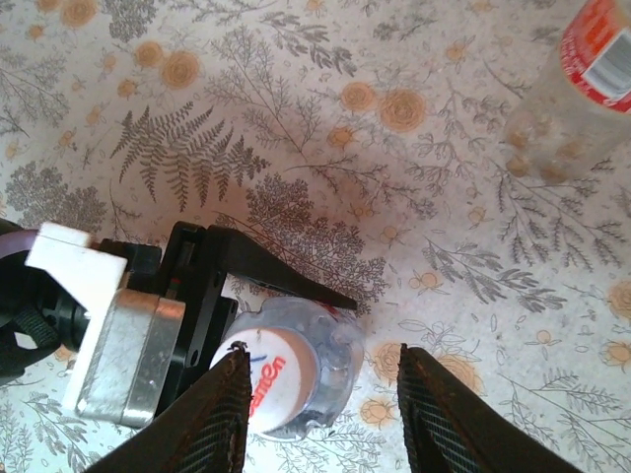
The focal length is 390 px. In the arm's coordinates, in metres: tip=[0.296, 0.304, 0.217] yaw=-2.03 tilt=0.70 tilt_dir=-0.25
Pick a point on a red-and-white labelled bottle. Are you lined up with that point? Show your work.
Red-and-white labelled bottle: pixel (592, 69)
Where the gripper would land if it went straight down: (369, 337)
Gap right in the image ≈ 0.111 m
Gap up in the image ≈ 0.120 m
Image right, in the arm's axes = (cos(yaw), sin(yaw)) = (cos(-2.03), sin(-2.03)) = (-0.443, -0.896)
Image up, in the arm's axes = (-sin(yaw), cos(yaw)) = (0.896, -0.443)
Move = gap right × image right + gap up × image up = 0.111 × (-0.443, -0.896) + 0.120 × (0.896, -0.443) = (0.058, -0.153) m
Goal = tip + move = (0.296, 0.304) + (0.058, -0.153) = (0.354, 0.151) m
Distance to move = √(0.058² + (-0.153)²) = 0.164 m
Lined up (within 0.02 m)? 0.164 ≥ 0.02, so no
